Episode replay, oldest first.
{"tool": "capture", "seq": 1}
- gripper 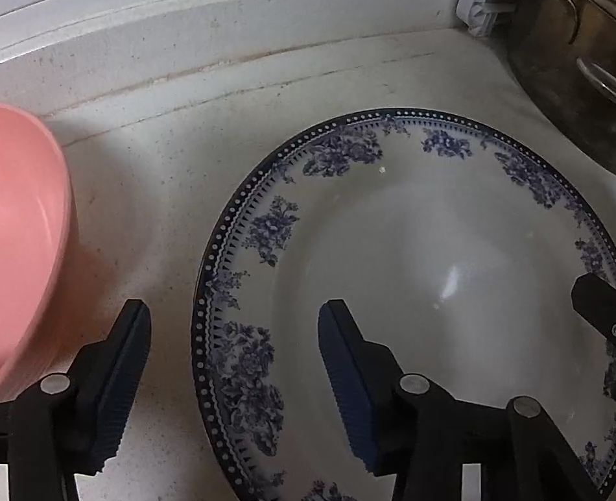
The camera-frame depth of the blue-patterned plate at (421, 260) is 16.8 cm.
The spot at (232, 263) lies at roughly 13.9 cm from the camera.
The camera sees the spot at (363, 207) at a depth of 17.4 cm.
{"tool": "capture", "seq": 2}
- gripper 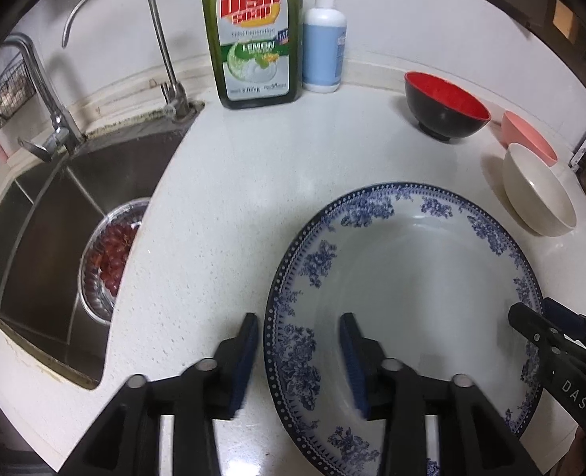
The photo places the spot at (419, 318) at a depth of 13.3 cm.
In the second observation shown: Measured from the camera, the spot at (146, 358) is 12.7 cm away.
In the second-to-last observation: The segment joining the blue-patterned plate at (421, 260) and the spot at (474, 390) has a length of 6.0 cm.
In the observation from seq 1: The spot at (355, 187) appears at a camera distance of 17.3 cm.
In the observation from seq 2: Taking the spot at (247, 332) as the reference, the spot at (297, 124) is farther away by 16.2 cm.
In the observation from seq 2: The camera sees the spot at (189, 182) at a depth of 21.1 cm.
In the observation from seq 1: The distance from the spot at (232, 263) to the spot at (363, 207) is 6.6 cm.
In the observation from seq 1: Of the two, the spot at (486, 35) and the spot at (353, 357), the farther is the spot at (486, 35).
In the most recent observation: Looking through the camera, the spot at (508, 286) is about 13.3 cm away.
